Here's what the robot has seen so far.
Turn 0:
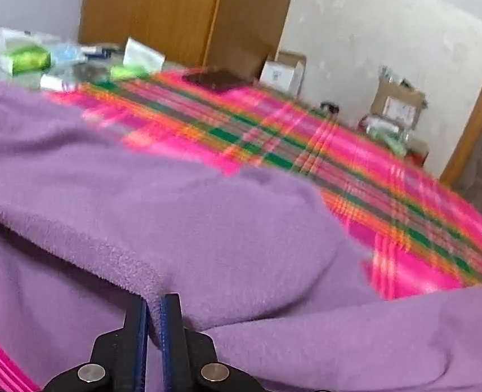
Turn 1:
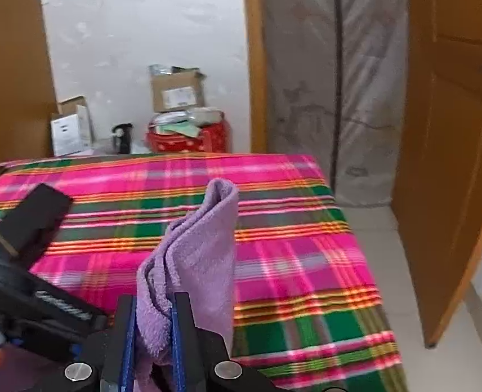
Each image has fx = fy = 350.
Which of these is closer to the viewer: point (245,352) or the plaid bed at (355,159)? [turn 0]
Point (245,352)
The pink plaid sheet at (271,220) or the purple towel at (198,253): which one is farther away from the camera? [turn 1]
The pink plaid sheet
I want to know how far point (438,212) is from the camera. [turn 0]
0.499 metres
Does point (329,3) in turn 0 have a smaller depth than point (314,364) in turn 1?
No
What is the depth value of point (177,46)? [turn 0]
1.242 metres
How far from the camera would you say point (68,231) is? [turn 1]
0.455 metres
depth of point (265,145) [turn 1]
1.675 metres
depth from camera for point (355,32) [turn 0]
1.405 metres
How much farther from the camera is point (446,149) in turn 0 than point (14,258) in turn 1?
1.162 metres
